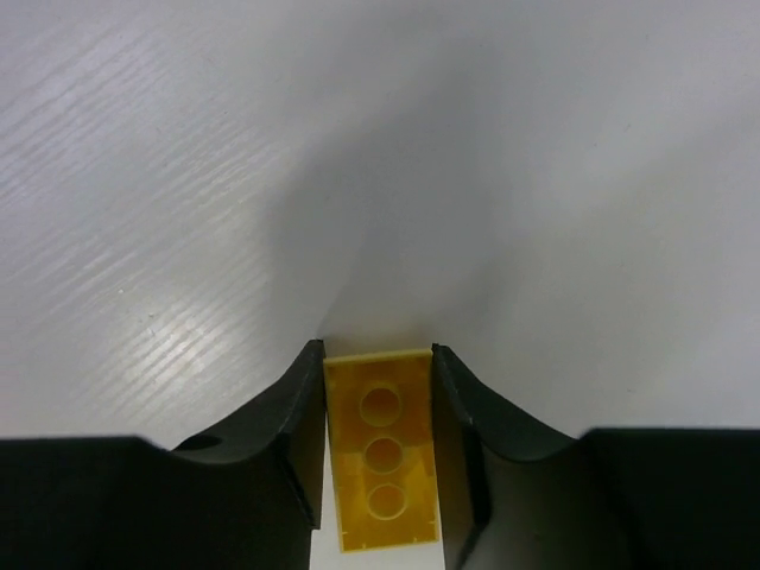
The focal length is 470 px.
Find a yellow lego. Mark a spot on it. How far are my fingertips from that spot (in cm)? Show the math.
Where the fingertips would meet: at (379, 358), depth ~ 14.9 cm
Yellow lego: at (378, 392), depth ~ 13.3 cm
Ahead = object depth - fingertip depth = 13.3 - 14.9 = -1.6 cm
Right of the fingertips ~ 0.0 cm
Down from the fingertips ~ 0.7 cm
Distance = sqrt(ahead**2 + right**2 + down**2) = sqrt((-1.6)**2 + 0.0**2 + 0.7**2) = 1.7 cm
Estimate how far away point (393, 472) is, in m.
0.13
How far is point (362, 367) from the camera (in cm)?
13.3
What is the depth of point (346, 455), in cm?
13.3
